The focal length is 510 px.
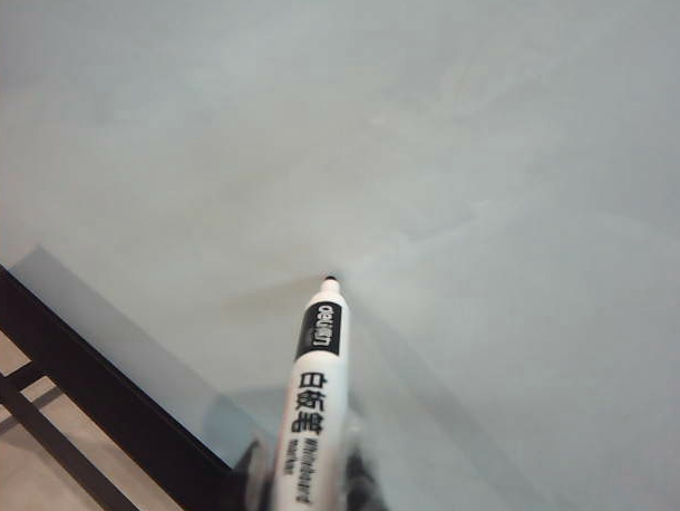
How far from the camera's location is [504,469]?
0.604 feet

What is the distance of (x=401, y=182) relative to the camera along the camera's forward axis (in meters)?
0.156

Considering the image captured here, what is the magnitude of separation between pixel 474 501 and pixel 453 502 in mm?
12

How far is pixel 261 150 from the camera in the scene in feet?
0.616

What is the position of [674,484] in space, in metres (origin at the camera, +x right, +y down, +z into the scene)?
(0.097, 0.067, 0.145)

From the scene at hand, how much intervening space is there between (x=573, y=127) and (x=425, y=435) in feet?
0.438

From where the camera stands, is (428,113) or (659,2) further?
(428,113)

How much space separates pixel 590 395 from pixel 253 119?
0.143 m

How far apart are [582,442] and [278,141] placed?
141mm

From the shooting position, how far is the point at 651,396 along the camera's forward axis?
5.45 inches

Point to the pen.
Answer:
(312,397)

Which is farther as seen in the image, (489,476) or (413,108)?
(489,476)

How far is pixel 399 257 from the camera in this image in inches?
6.69

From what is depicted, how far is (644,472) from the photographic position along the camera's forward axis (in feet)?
0.490

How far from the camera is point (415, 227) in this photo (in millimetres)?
160

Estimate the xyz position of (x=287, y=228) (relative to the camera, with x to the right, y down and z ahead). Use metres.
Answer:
(-0.021, -0.011, 0.198)

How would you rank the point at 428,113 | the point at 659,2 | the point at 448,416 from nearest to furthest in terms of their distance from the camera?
the point at 659,2 → the point at 428,113 → the point at 448,416

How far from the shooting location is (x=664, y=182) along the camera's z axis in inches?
4.49
